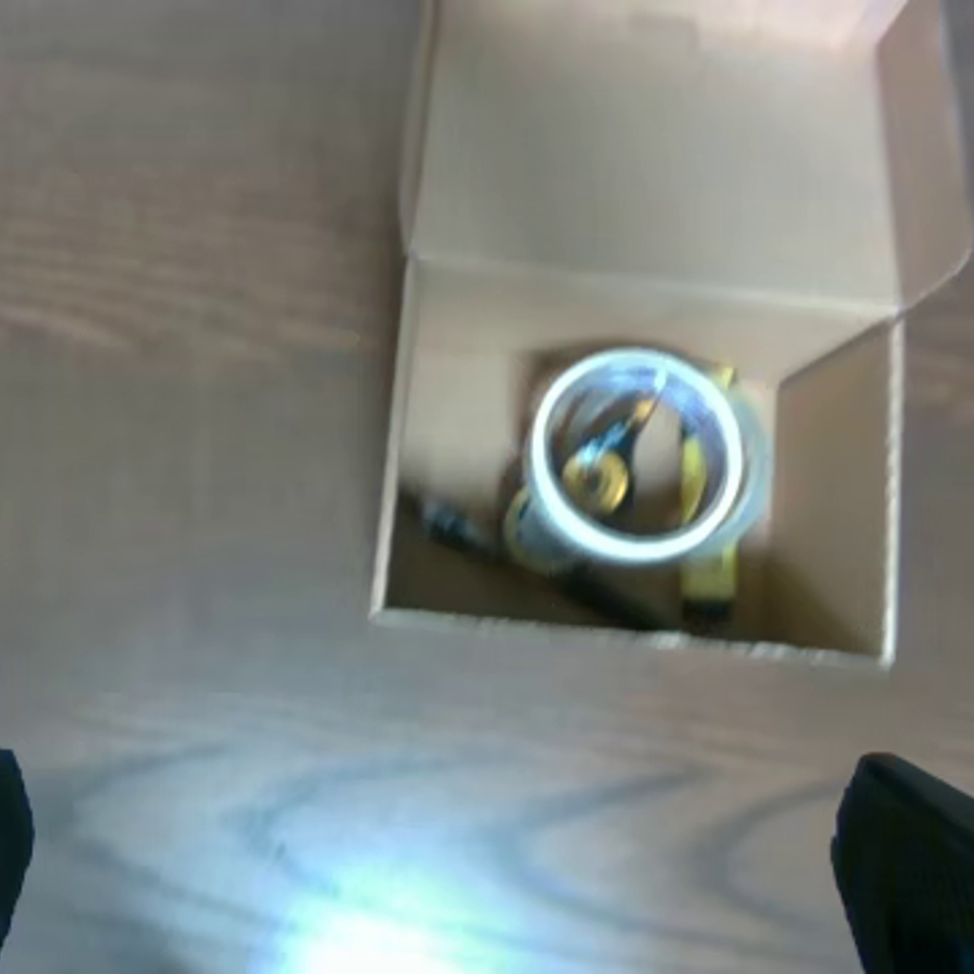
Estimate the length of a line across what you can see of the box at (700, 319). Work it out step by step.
Physical span ≈ 19.4 cm
Edge pixels: (405, 299), (901, 333)
Span in pixels = √((901 − 405)² + (333 − 299)²) = 497 px
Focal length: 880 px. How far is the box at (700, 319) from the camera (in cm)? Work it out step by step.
Depth = focal length × physical span ÷ span in pixels = 880 × 19.4 ÷ 497 = 34.4 cm
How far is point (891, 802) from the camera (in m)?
0.09
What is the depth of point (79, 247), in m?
0.42
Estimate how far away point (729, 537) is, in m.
0.39
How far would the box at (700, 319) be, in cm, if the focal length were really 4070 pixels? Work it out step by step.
Depth = focal length × physical span ÷ span in pixels = 4070 × 19.4 ÷ 497 = 158.9 cm
